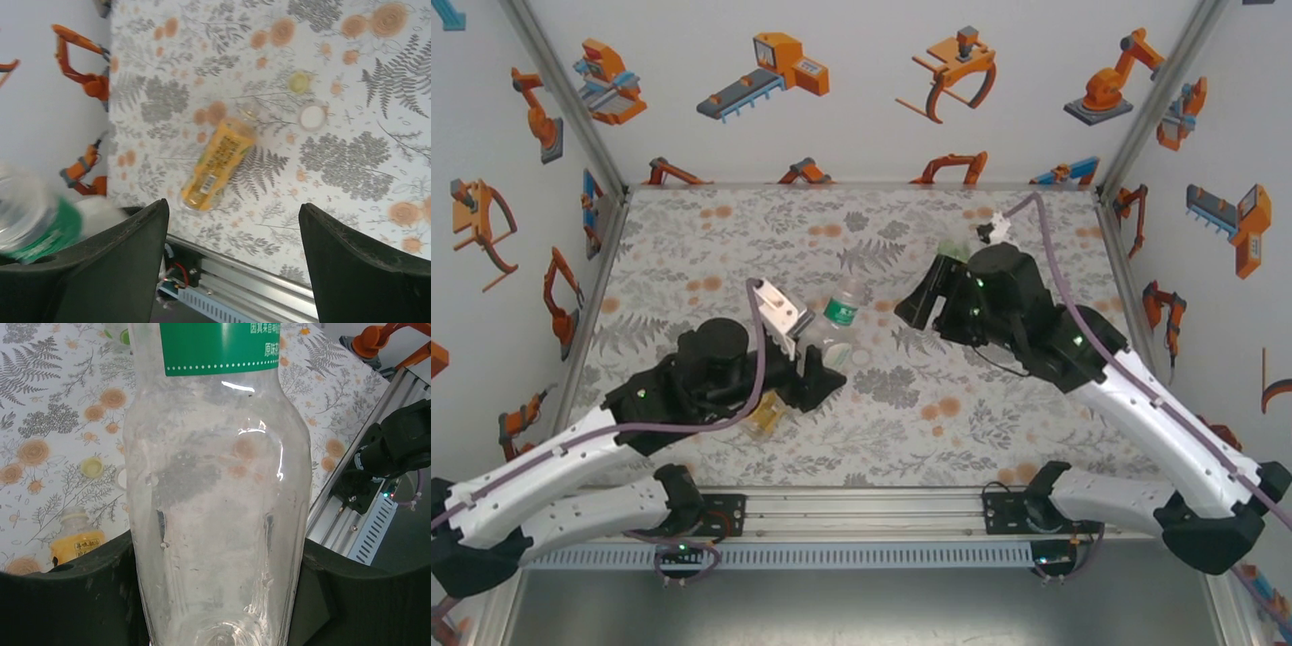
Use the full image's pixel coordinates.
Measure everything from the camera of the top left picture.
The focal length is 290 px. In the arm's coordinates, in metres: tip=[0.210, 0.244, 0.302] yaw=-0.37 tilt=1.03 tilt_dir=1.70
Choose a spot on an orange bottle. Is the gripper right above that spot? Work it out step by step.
Orange bottle: at (217, 163)
Where the gripper would land: (374, 182)
Offset right in the image: about -0.214 m
Offset up in the image: about 0.023 m
Image right, in the arm's axes = (cos(yaw), sin(yaw)) = (cos(-0.37), sin(-0.37)) = (0.932, -0.362)
Image up, in the arm's axes = (-sin(yaw), cos(yaw)) = (0.362, 0.932)
Move = offset right * image right + offset up * image up = -0.214 * (0.932, -0.362) + 0.023 * (0.362, 0.932) = (-0.191, 0.099) m
Goal = tip + move = (0.210, 0.244) + (-0.191, 0.099) = (0.019, 0.343) m
Distance to move = sqrt((-0.191)^2 + 0.099^2) = 0.215 m
Lined up (within 0.02 m)? 0.215 >= 0.02, so no
